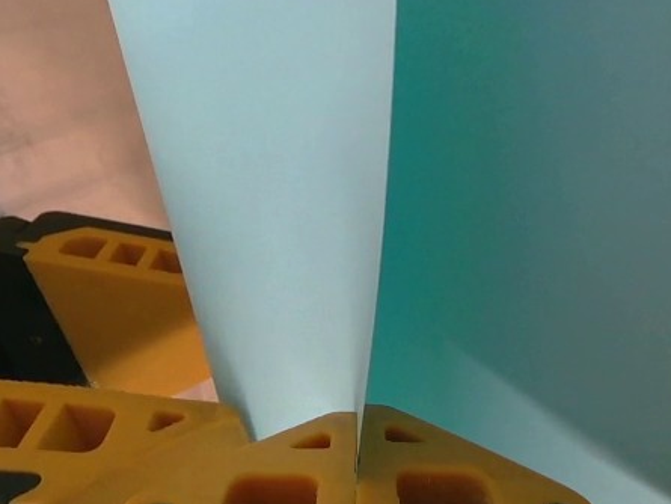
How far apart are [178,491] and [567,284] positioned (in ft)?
0.179

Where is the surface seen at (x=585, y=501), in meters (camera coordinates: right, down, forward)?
(0.028, 0.027, 0.065)

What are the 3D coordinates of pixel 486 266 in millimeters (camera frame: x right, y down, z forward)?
(22, 2, 87)

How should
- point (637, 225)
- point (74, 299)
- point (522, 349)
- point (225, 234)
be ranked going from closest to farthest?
point (637, 225)
point (522, 349)
point (225, 234)
point (74, 299)

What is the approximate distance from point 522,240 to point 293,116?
4.1 cm

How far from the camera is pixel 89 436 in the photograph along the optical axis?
0.114 m

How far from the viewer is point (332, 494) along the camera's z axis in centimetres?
6.8

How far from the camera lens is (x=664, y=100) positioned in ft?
0.197

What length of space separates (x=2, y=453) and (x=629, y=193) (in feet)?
0.340

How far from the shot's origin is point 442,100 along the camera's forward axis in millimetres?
81

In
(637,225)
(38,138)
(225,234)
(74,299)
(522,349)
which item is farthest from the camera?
(38,138)

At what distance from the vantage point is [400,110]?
8.6 centimetres

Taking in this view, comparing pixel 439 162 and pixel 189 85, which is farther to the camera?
pixel 189 85

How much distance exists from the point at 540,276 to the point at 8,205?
60.2 centimetres

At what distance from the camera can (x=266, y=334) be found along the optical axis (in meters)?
0.116

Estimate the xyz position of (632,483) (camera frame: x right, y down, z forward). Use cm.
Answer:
(4.3, 3.3, 8.5)

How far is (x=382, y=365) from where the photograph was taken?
113mm

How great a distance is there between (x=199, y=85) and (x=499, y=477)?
0.260ft

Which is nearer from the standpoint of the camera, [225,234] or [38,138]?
[225,234]

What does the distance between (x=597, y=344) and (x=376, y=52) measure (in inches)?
2.00

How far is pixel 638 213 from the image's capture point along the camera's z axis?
0.067m

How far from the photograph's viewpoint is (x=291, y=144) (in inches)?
3.83

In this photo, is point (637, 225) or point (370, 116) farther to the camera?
point (370, 116)
